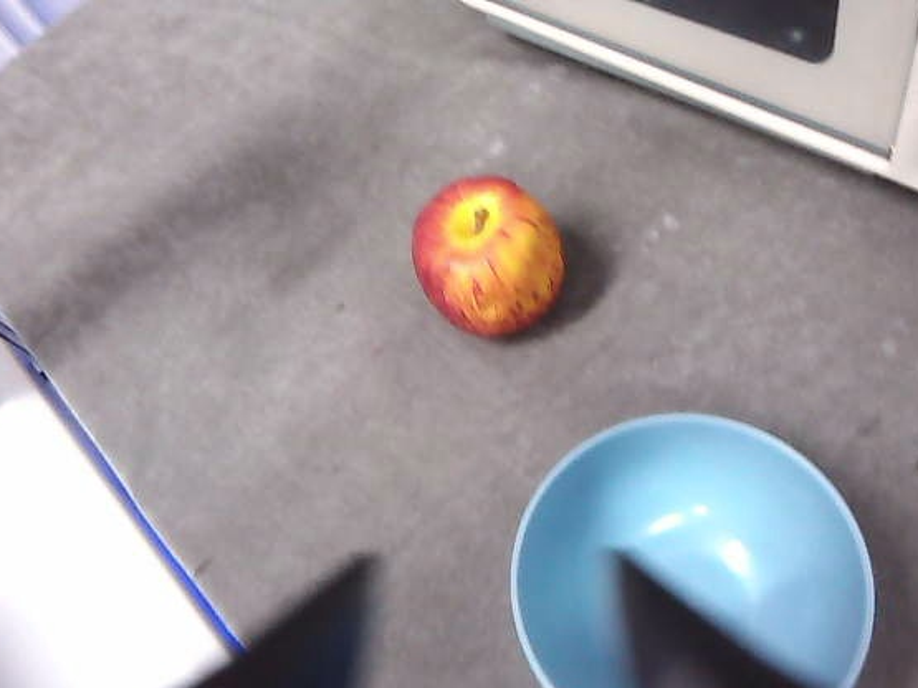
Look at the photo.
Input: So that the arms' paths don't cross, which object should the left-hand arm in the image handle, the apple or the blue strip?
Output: the blue strip
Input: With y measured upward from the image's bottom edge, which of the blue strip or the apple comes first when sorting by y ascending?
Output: the blue strip
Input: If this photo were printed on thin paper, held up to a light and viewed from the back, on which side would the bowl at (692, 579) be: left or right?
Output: left
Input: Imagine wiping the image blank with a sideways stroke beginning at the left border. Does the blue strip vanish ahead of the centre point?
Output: yes
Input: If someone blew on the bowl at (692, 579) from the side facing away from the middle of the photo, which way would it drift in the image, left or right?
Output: left
